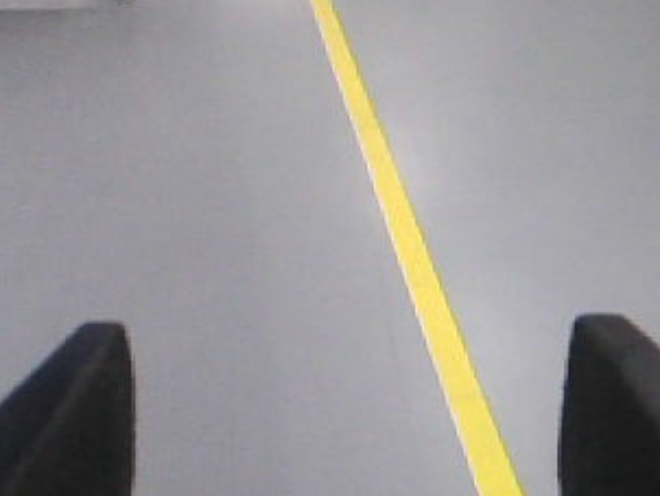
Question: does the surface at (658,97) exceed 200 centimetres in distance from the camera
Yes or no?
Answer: yes

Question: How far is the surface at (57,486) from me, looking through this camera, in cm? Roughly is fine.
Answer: 9 centimetres

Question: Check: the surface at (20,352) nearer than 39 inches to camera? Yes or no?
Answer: no

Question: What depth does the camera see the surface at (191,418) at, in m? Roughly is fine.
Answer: 1.54 metres

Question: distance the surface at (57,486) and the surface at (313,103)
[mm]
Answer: 2259 millimetres

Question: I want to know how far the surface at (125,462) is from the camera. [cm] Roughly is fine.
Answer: 12 centimetres

